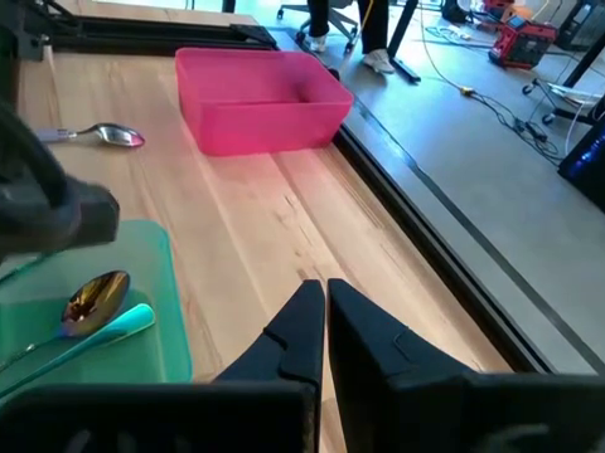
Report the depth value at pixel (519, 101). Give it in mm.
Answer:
Approximately 3291 mm.
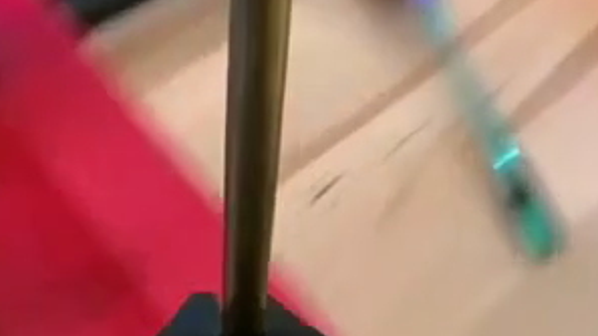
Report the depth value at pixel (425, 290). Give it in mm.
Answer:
Approximately 263 mm.
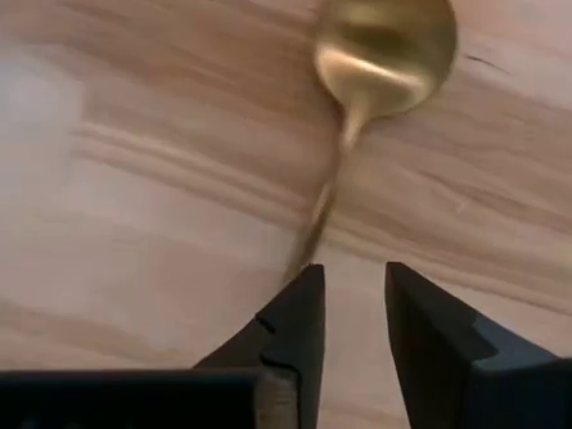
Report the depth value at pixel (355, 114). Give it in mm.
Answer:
Approximately 125 mm.
